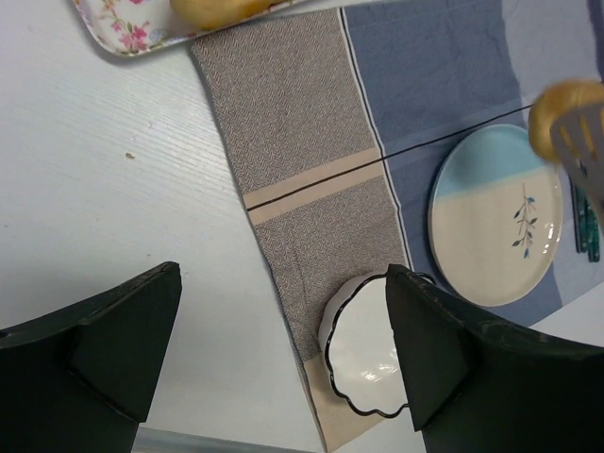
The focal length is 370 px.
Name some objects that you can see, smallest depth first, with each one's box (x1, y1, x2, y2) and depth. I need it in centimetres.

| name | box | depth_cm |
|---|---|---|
| floral tray | [73, 0, 306, 57] | 27.8 |
| gray slotted spatula | [550, 103, 604, 227] | 28.1 |
| yellow potato | [528, 80, 604, 163] | 29.3 |
| striped cloth | [193, 0, 604, 451] | 35.1 |
| white scalloped bowl | [319, 274, 407, 418] | 36.7 |
| blue and cream plate | [428, 125, 563, 307] | 42.9 |
| green utensil | [572, 184, 588, 253] | 48.5 |
| green utensil | [585, 199, 599, 262] | 49.6 |

